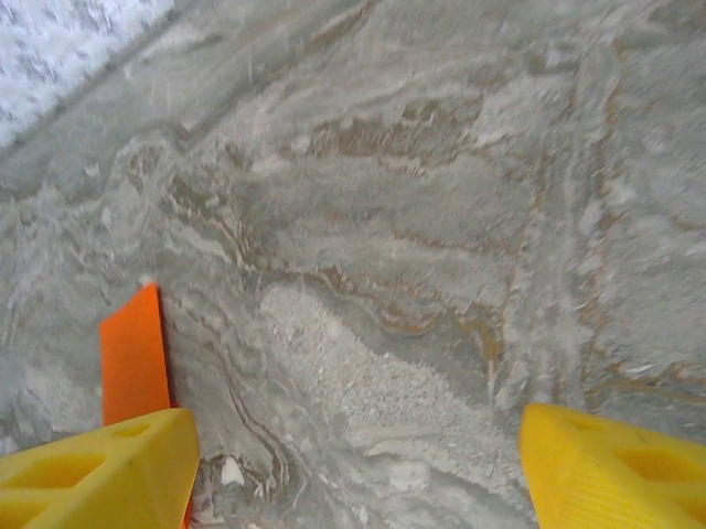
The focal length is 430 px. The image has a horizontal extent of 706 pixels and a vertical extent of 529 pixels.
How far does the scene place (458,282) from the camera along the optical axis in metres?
0.232

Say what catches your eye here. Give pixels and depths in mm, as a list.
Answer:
- sheet (135,353): 369 mm

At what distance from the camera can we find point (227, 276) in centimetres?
32.7

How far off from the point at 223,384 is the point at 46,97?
47.5cm

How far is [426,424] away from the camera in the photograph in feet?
0.751

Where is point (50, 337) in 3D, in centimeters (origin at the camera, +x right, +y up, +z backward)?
(-32.3, -7.7, -45.2)

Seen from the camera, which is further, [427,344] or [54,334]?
[54,334]

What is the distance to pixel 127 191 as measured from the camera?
419 millimetres

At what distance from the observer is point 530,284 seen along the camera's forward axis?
0.213 meters

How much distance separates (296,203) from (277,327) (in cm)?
8.7

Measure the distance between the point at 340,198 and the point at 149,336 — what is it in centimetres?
21.0

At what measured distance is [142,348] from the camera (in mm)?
365

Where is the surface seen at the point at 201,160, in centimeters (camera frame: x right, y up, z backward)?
(-13.0, 8.9, -36.6)

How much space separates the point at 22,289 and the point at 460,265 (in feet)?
1.726

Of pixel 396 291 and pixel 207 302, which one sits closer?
pixel 396 291

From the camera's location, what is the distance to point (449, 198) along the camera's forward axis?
0.243m

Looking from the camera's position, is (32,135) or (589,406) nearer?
(589,406)

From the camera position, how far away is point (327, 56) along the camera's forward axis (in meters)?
0.309
